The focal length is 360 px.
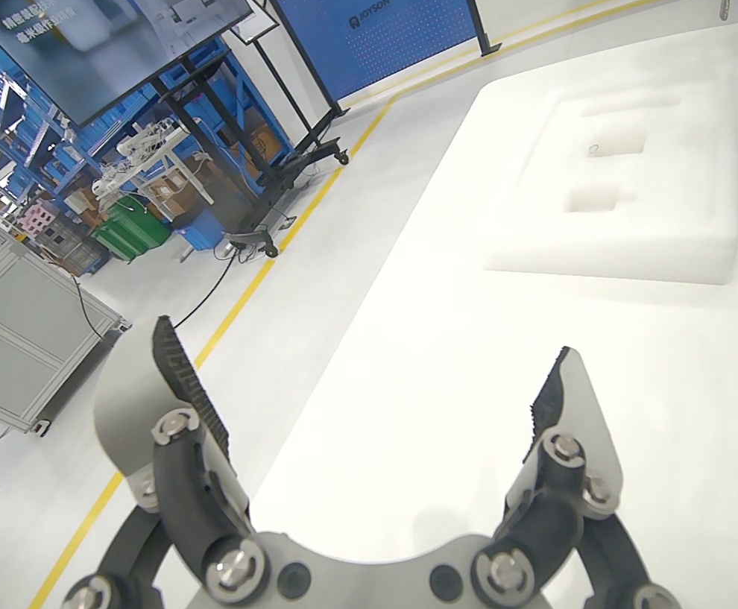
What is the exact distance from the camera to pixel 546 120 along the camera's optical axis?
1.495ft

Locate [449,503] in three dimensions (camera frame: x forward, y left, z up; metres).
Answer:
(0.236, -0.056, -0.138)

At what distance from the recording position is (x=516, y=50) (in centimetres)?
261.1

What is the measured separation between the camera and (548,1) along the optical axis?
250.2 cm

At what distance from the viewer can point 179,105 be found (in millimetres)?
2059

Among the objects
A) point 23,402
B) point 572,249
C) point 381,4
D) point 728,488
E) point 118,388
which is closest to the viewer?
point 118,388

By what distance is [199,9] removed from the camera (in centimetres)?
208.8

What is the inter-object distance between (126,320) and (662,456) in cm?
320.1

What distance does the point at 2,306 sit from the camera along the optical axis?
2031 millimetres

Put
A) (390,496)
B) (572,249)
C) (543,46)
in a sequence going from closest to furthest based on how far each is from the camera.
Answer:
(390,496)
(572,249)
(543,46)

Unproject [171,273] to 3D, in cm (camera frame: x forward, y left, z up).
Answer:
(301.6, 166.8, 26.5)

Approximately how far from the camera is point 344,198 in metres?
2.274

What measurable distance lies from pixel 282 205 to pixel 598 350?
8.992 ft

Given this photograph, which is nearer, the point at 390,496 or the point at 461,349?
the point at 390,496

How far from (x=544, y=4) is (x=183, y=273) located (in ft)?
10.939

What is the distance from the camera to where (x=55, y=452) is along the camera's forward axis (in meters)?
1.930

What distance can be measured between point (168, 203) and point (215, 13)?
1.383 metres

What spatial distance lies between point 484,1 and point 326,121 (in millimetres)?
1660

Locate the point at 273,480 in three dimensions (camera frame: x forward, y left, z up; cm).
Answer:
(31.4, 8.7, -16.0)

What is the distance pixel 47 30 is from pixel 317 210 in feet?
5.044

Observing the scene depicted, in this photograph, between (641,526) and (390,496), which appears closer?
(641,526)

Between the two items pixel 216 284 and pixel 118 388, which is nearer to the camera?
pixel 118 388

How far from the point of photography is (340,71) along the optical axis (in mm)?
3468
